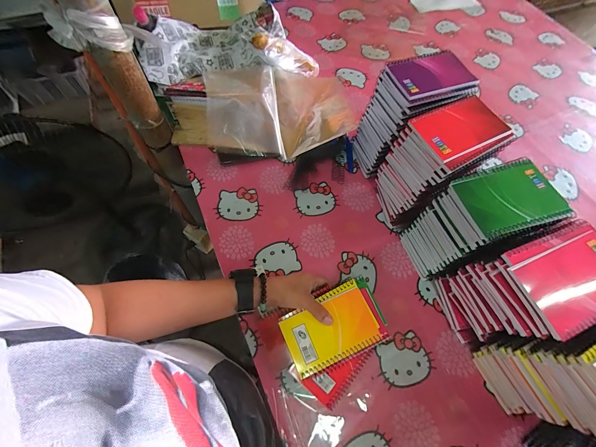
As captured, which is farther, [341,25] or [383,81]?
[341,25]

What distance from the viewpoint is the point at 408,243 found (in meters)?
0.508

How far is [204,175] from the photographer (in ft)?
1.879

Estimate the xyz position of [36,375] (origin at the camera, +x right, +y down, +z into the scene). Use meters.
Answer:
(-0.154, 0.089, 0.162)

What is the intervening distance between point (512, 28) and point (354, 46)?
1.697 feet

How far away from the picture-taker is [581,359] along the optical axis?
285mm

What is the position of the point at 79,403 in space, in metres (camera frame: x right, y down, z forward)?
(-0.131, 0.108, 0.165)

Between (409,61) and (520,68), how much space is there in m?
0.557

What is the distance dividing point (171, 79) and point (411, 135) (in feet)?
1.764

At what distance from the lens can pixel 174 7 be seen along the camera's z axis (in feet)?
2.245

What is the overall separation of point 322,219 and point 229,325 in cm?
32.5

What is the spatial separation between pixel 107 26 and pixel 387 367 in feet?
2.143

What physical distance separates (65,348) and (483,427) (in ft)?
1.719

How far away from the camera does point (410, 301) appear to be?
479 millimetres

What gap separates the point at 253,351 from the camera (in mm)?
438

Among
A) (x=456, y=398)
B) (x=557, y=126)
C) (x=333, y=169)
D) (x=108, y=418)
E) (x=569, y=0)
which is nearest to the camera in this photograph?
(x=108, y=418)

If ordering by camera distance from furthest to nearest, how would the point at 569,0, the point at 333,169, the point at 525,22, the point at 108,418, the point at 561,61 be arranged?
the point at 569,0 → the point at 525,22 → the point at 561,61 → the point at 333,169 → the point at 108,418

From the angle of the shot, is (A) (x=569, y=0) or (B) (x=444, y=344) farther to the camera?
(A) (x=569, y=0)

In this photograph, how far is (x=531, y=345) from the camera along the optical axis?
34.5cm

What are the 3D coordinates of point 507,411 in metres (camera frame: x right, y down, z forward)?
(0.310, 0.279, 0.409)

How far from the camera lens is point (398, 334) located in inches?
17.86

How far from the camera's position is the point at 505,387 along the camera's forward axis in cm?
40.2

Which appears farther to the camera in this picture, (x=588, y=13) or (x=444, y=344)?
(x=588, y=13)
